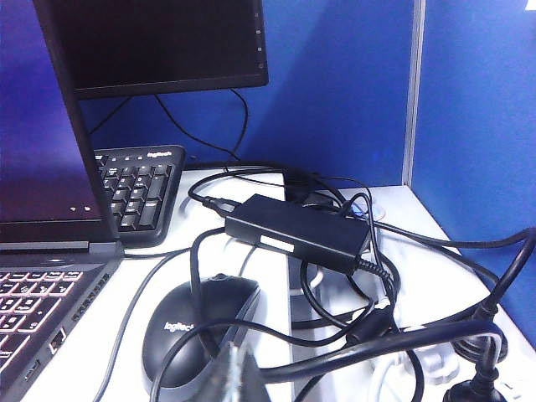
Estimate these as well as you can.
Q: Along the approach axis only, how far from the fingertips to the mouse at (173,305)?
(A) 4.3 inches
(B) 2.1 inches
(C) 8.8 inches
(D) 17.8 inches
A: (A)
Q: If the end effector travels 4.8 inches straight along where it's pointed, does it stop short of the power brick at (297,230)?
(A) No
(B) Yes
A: (B)
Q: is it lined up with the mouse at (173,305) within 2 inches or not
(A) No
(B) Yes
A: (A)
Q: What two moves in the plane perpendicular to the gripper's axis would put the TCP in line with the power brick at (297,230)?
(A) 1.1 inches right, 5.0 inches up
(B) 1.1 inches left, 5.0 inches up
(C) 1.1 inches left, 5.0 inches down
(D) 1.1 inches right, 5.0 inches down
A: (D)
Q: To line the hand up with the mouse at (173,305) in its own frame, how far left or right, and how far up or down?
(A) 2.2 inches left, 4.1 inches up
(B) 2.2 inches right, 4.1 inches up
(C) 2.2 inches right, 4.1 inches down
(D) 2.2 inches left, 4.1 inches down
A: (D)
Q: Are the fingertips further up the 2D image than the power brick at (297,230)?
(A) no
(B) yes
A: (A)
